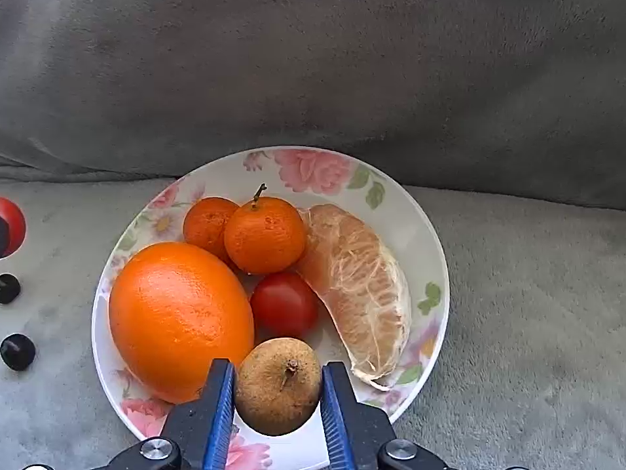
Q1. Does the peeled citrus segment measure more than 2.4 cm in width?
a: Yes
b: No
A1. a: Yes

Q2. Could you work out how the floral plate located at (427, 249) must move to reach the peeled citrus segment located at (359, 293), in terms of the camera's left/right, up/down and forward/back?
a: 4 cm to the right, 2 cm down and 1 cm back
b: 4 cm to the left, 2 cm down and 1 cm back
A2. b: 4 cm to the left, 2 cm down and 1 cm back

